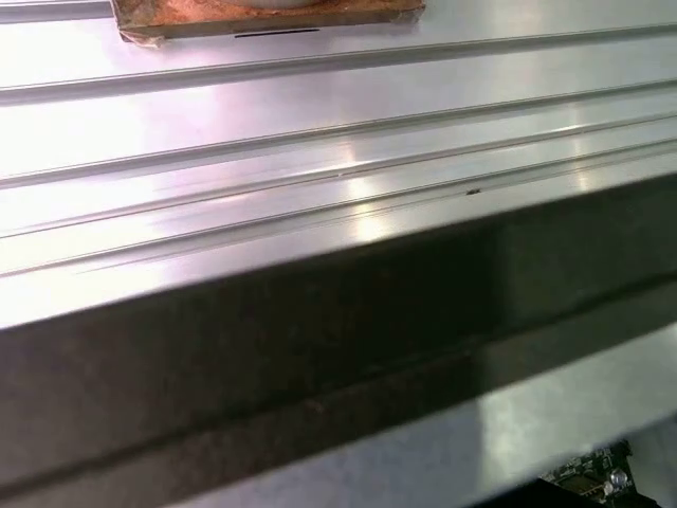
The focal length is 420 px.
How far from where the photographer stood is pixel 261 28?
0.21m

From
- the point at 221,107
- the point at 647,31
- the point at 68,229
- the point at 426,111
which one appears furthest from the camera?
the point at 647,31

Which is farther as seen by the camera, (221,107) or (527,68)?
(527,68)

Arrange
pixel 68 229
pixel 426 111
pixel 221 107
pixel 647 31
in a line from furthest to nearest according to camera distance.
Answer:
pixel 647 31, pixel 426 111, pixel 221 107, pixel 68 229

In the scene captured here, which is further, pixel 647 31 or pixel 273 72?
pixel 647 31

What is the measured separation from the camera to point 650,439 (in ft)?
0.73

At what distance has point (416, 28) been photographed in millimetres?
232

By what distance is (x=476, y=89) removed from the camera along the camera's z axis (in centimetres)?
23.7

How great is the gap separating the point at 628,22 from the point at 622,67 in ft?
0.10

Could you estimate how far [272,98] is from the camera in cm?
20.9

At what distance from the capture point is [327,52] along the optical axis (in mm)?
218

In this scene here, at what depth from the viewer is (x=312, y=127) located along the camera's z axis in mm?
212

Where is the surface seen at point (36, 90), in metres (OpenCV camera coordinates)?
(-0.133, -0.074, 0.184)

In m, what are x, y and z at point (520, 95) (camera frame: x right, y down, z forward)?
(0.108, -0.095, 0.244)

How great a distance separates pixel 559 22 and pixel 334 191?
18.1 cm

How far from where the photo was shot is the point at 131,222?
186mm

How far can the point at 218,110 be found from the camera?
0.662 feet

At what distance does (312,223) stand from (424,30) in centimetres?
13.0

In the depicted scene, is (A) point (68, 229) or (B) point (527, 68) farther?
(B) point (527, 68)

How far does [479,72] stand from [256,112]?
0.429ft

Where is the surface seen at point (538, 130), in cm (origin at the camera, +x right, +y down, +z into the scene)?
(11.9, -7.5, 24.4)

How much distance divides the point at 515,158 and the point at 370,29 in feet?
0.35

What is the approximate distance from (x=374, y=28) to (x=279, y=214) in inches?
4.62
